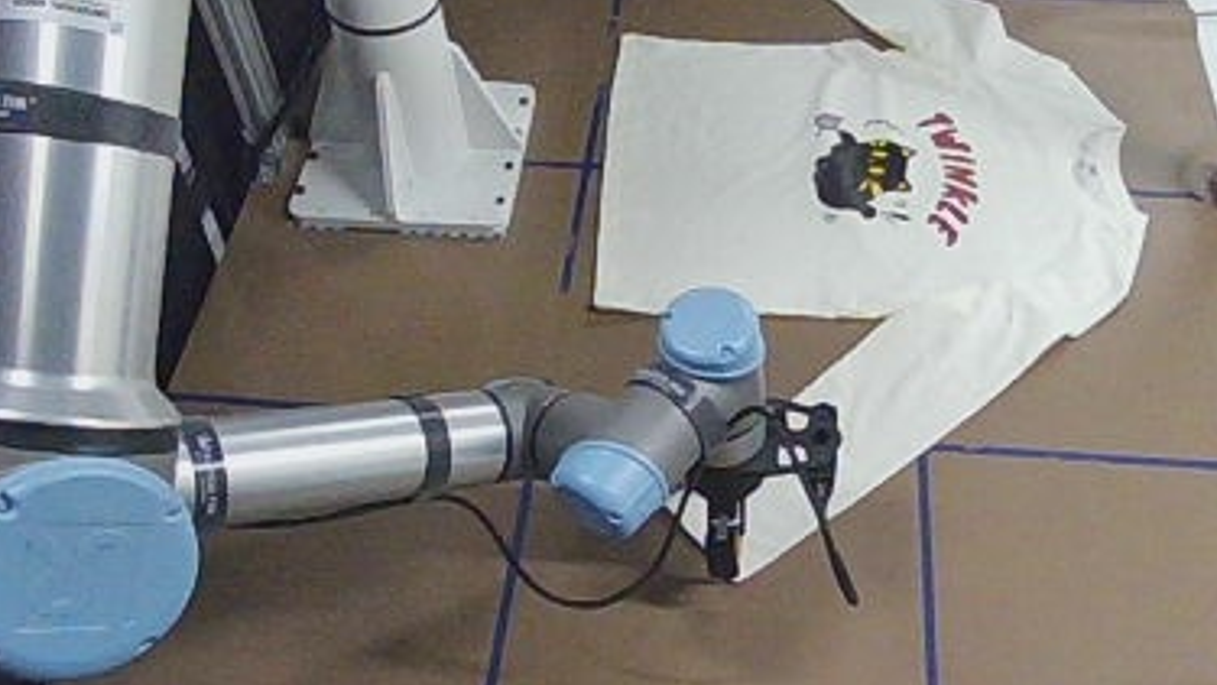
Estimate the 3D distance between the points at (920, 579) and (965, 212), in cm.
51.2
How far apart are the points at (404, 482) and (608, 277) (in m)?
0.558
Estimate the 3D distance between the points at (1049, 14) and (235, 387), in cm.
117.9
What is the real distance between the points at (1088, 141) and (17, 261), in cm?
127.6
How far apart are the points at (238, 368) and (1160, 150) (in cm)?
113.1
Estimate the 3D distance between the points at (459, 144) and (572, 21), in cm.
32.4
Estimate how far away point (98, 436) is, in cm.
57.5
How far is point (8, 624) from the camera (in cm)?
56.1
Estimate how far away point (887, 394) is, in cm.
126.9
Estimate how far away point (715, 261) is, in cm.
138.3
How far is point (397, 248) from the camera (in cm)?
139.7
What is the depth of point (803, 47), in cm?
161.7
